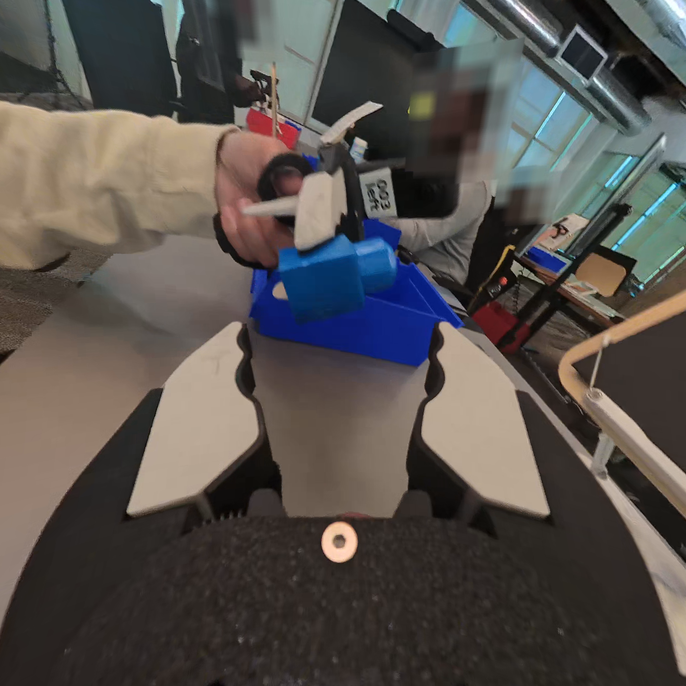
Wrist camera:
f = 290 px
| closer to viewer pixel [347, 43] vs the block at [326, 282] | The block at [326, 282]. |
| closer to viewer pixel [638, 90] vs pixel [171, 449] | Pixel [171, 449]. |
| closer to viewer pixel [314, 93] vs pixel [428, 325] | Pixel [428, 325]. |
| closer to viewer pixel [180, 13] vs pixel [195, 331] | Pixel [195, 331]. |
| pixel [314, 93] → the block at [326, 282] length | 5.3 meters. |
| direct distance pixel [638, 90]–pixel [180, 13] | 6.5 meters. |
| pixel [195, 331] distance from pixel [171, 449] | 0.3 meters. |
